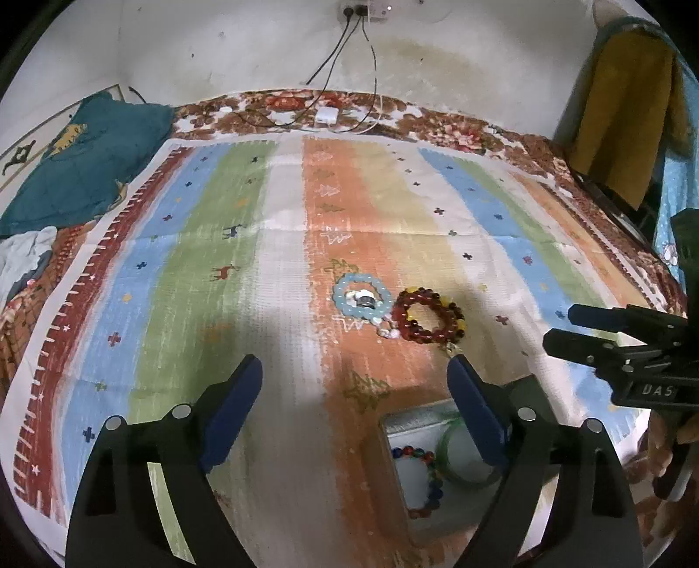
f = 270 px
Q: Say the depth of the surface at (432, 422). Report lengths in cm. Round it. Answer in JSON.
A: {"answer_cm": 20}
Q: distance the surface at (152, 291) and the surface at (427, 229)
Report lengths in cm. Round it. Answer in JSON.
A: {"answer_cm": 40}
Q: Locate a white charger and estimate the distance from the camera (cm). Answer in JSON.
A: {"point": [327, 116], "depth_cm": 73}
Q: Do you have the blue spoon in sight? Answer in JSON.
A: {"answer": false}
